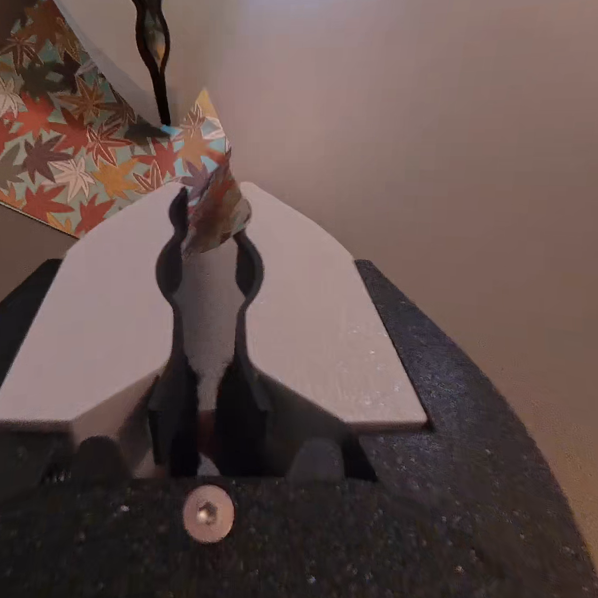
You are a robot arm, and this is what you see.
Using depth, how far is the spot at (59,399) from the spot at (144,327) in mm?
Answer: They're about 18 millimeters apart.
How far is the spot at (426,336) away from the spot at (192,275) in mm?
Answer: Best guess: 95 millimeters.
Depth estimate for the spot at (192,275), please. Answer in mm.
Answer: 157 millimeters from the camera.
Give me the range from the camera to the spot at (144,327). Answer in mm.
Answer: It's 77 millimeters away.
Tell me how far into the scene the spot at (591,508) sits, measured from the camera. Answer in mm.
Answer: It's 220 millimeters away.
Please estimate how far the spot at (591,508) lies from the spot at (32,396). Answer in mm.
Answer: Somewhere around 228 millimeters.
